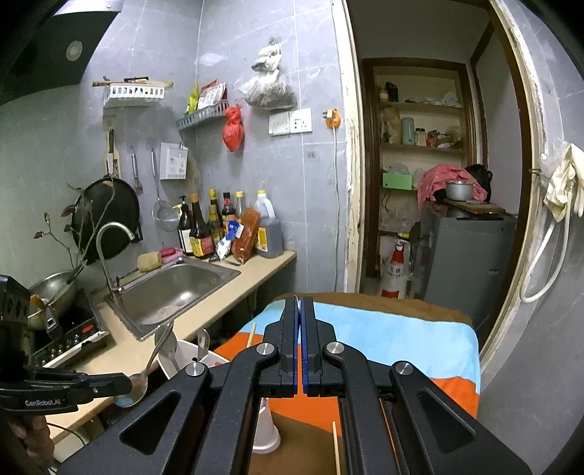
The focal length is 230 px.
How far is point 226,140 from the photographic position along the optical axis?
78.2 centimetres

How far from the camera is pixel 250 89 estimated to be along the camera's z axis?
2.116 feet

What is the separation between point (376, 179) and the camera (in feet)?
5.82

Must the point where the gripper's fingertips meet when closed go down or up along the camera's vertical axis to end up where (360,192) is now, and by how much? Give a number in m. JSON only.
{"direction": "up", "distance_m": 0.221}

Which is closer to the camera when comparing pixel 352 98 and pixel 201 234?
pixel 352 98

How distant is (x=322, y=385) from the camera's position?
6.5 centimetres

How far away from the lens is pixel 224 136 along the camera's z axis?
0.78 m

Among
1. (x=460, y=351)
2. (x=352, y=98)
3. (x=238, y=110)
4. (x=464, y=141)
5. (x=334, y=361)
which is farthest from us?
(x=464, y=141)

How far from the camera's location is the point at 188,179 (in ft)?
3.13

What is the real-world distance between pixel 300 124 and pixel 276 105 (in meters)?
0.12

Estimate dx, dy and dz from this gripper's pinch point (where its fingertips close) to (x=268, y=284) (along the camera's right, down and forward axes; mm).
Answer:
(-119, 138, 901)

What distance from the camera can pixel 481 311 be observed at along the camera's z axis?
0.91 metres

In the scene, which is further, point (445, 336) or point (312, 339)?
point (445, 336)

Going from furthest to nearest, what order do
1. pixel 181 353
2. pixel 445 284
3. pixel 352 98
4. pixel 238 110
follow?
pixel 445 284 > pixel 238 110 > pixel 352 98 > pixel 181 353

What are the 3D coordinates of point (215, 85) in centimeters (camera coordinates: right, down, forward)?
(-34.2, -70.9, 75.9)

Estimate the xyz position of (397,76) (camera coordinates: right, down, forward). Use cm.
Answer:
(93.1, -151.9, 141.5)

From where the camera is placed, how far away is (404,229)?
5.913ft

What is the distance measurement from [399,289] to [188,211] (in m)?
1.59

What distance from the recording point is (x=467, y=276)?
2.983 feet

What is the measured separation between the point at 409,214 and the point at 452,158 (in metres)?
0.67

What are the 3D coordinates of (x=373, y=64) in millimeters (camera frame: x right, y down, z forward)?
(697, -1580, 1383)

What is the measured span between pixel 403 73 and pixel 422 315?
2.05 metres

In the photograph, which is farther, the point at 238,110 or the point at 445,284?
the point at 445,284

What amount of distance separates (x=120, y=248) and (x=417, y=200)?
2.07 meters

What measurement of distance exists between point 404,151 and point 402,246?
85.6 cm

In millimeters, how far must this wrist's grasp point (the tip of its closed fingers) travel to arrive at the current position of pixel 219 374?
68

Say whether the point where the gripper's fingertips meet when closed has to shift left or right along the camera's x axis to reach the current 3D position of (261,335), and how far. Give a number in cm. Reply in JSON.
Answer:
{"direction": "left", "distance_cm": 6.9}
